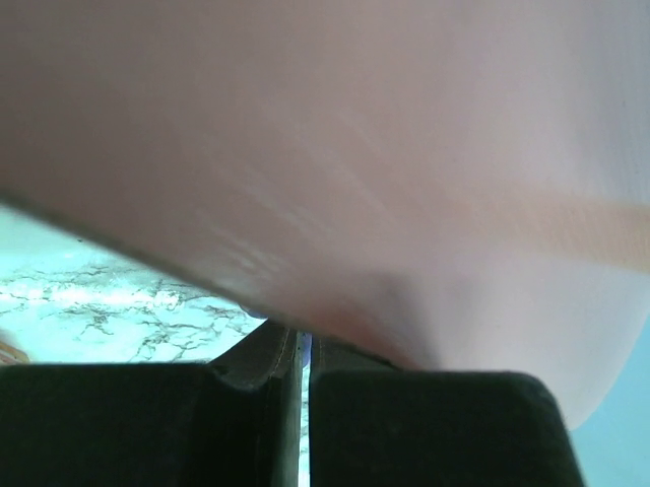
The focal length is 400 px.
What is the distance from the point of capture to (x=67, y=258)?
0.189 metres

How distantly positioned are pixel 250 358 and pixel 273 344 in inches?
0.43

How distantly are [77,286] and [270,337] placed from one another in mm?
147

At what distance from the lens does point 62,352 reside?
0.198m

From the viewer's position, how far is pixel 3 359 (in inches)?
7.01

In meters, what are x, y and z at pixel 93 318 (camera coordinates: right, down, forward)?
(-0.121, 0.036, 0.204)

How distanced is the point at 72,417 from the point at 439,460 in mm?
29

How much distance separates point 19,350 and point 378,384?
0.710 feet

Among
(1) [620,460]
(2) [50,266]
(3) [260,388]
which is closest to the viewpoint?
(3) [260,388]

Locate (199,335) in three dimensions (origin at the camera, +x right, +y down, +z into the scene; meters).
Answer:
(-0.080, 0.054, 0.247)

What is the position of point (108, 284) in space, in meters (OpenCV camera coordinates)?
(-0.114, 0.019, 0.204)

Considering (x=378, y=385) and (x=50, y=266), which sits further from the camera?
(x=50, y=266)

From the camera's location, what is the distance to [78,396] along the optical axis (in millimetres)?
32

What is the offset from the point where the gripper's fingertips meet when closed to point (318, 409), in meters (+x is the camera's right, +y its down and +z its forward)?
(0.005, -0.003, -0.110)

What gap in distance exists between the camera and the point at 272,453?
0.243 ft

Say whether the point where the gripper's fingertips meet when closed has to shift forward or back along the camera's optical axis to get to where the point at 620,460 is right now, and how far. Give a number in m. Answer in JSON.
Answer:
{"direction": "forward", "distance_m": 0.215}

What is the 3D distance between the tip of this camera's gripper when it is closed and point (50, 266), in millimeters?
130

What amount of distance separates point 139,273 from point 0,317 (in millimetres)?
61

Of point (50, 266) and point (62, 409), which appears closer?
point (62, 409)

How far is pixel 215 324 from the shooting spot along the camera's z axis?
253mm

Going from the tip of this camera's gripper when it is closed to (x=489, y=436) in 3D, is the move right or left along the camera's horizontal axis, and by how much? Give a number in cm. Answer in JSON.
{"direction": "right", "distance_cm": 1.9}

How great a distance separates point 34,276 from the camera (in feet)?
0.598

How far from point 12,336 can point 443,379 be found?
217 mm

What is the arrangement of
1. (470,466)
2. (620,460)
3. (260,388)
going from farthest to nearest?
(620,460) → (260,388) → (470,466)

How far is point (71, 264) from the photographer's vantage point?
0.191 meters

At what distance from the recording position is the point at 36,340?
0.189 metres

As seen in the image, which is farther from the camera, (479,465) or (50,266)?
(50,266)
